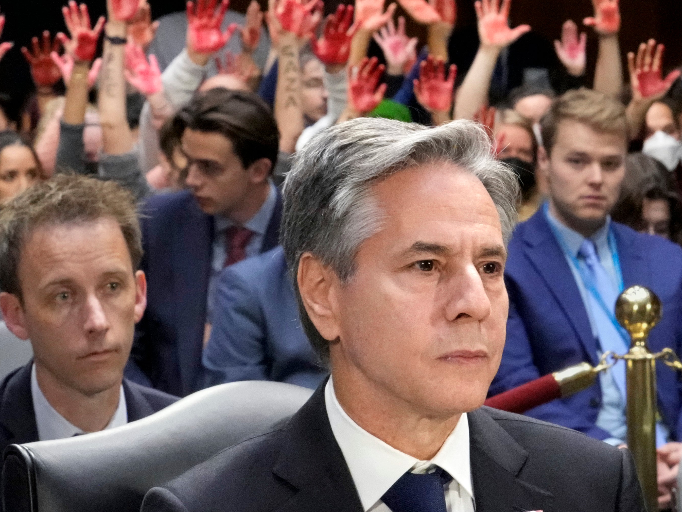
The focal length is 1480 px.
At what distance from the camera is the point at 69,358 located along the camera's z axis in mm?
2352

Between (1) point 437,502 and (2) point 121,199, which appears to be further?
(2) point 121,199

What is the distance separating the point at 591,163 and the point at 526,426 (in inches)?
85.4

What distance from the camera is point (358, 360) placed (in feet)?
5.17

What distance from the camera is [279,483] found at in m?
1.57

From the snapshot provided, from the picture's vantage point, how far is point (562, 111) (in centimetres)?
391

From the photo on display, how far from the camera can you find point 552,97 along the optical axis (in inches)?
237

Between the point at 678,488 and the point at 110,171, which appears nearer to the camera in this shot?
the point at 678,488

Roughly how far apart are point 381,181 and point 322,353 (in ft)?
0.76

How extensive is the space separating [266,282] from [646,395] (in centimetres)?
96

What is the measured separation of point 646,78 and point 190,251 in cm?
256

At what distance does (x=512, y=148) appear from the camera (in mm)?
5058

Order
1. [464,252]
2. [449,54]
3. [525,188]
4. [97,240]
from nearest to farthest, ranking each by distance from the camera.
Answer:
[464,252], [97,240], [525,188], [449,54]

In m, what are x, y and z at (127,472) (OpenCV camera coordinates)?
(-0.24, 0.24, 1.67)

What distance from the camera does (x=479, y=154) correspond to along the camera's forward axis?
5.27 ft

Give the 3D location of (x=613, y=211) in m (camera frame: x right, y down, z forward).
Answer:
(0.84, -0.14, 4.53)

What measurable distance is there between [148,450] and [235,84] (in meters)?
3.70

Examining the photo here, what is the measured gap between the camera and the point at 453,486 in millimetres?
1610

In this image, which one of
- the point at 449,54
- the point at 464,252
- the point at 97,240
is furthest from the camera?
the point at 449,54

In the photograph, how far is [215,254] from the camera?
4067 mm

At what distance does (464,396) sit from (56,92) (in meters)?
5.36

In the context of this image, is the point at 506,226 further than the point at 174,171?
No

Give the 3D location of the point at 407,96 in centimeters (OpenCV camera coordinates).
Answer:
(26, -62, 577)
